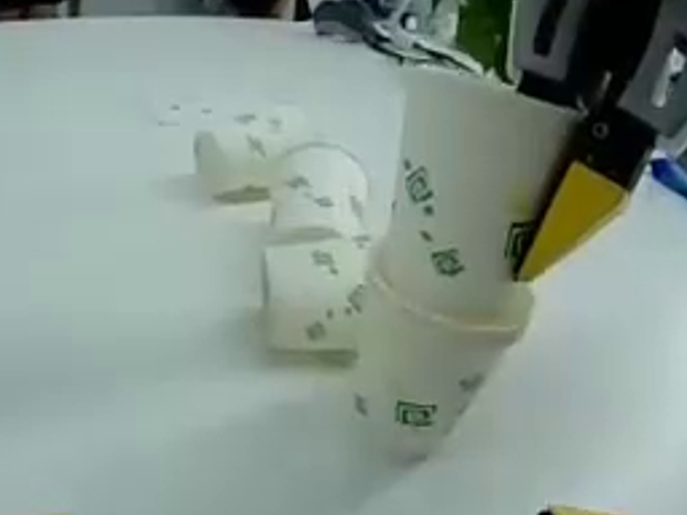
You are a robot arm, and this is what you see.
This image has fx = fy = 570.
Q: Shifting the paper cup @ column 481, row 146 which way, right or left in the camera view, would widen the horizontal gap between it and the separate cup @ column 237, row 151?
A: right
Q: If a zoomed-in crop is centered on the separate cup @ column 237, row 151 and I want it on the paper cup @ column 481, row 146 instead, which way do I slide the crop, right or left?
A: right
